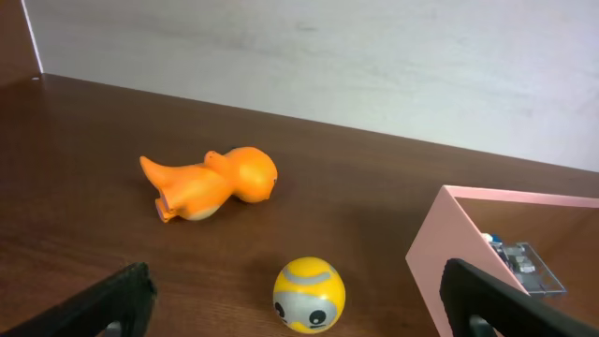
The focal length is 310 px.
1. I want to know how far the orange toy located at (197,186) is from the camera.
30.6 centimetres.
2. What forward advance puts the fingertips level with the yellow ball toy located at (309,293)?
9.1 centimetres.
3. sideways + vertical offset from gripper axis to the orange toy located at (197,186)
Left by 10.5 centimetres and down by 7.8 centimetres.
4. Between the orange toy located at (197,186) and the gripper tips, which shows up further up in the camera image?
The orange toy located at (197,186).
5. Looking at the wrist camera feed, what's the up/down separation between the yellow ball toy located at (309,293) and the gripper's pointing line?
Down by 11.0 centimetres.
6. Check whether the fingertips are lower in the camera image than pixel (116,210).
Yes.
